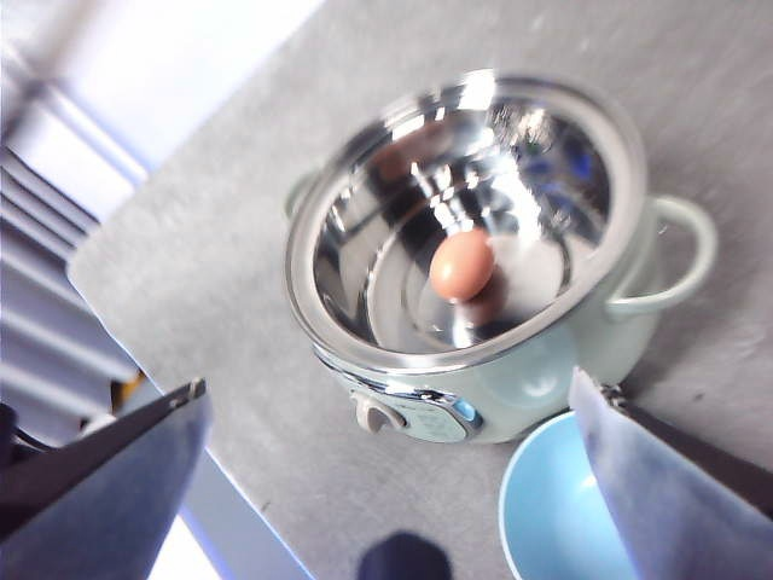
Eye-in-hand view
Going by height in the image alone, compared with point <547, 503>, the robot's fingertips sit higher.
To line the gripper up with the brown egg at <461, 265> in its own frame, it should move 4.6 centimeters to the right and 4.9 centimeters down.
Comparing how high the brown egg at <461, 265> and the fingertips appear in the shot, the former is higher.
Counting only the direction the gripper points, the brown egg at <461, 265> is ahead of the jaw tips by 24.1 centimeters.
